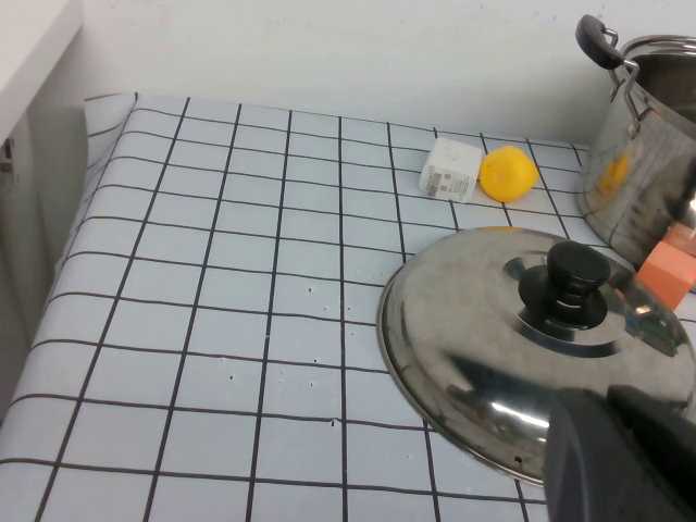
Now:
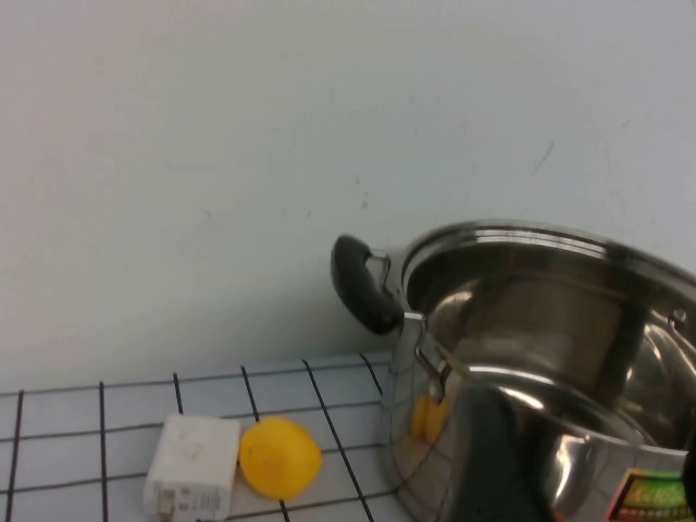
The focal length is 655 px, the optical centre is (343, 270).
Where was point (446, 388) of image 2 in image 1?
[641, 126]
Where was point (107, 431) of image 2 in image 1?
[392, 146]
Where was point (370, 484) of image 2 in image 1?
[565, 210]
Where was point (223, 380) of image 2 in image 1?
[466, 136]
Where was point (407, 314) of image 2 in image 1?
[626, 61]
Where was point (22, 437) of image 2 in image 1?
[342, 138]
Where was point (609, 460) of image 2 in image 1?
out of view
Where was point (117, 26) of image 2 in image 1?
out of view
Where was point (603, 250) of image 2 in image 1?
out of view
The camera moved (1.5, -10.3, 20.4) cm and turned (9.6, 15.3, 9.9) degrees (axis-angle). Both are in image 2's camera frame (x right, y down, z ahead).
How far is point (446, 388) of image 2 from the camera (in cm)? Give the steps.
In image 1: (641, 126)
Lens distortion: small
Corrected for the turn = (641, 126) rotated by (-9.6, -15.3, -9.9) degrees = (428, 215)
Disparity in y = 215 - 388 = -173 px
Pixels from centre = 215 - 270 = -55 px
Depth = (focal length × move down - pixels from centre × move ahead) / disparity = (655 × (-10.3) - (-55) × 20.4) / (-173) = (-6746.5 - (-1122)) / (-173) = -5624.5 / (-173) = 32.5 cm
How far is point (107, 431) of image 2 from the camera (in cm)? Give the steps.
In image 1: (392, 146)
Lens distortion: small
Corrected for the turn = (392, 146) rotated by (-9.6, -15.3, -9.9) degrees = (204, 265)
Disparity in y = 265 - 431 = -166 px
Pixels from centre = 265 - 270 = -5 px
Depth = (focal length × move down - pixels from centre × move ahead) / disparity = (655 × (-10.3) - (-5) × 20.4) / (-166) = (-6746.5 - (-102)) / (-166) = -6644.5 / (-166) = 40.0 cm
